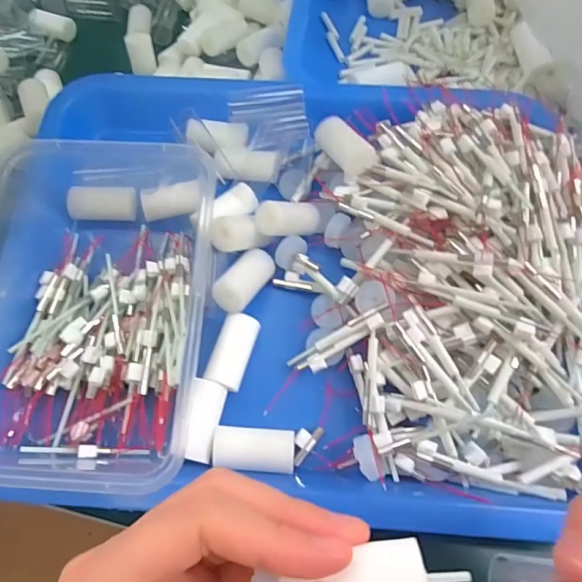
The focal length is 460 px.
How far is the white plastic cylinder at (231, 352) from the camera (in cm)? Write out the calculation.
Edge pixels: (246, 314), (220, 384)
Physical size ~ 4.1 cm
Size in the image = sqrt((246 - 220)**2 + (384 - 314)**2) = 75 px
Depth = focal length * physical size / size in the image = 460 * 4.1 / 75 = 25.1 cm
